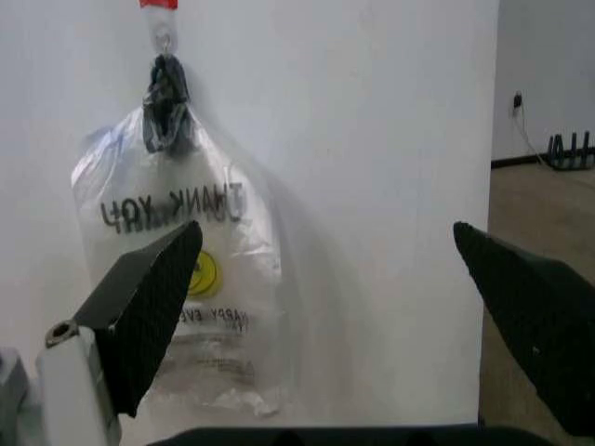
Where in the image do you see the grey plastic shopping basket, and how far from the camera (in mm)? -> Not in view
